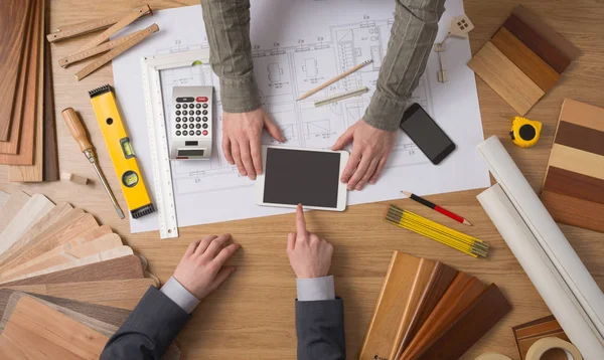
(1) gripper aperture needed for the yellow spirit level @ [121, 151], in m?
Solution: 0.05 m
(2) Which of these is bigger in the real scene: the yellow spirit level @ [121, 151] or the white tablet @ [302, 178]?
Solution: the yellow spirit level
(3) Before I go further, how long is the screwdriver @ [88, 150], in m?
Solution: 0.28 m
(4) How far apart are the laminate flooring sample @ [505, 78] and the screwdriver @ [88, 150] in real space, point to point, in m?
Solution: 0.95 m
